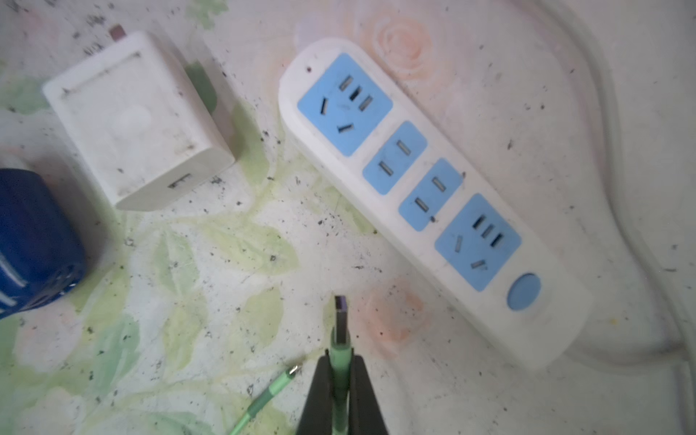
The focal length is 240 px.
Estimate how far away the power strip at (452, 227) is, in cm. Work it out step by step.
True size: about 19.5 cm
Endpoints: (293, 59), (566, 348)
Apparent size = sqrt((566 - 293)^2 + (348 - 59)^2) = 398 px
Distance = focal length * true size / apparent size = 240 * 19.5 / 398 = 11.8 cm
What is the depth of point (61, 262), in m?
0.119
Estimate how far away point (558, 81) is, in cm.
15.7
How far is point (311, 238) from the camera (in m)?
0.147
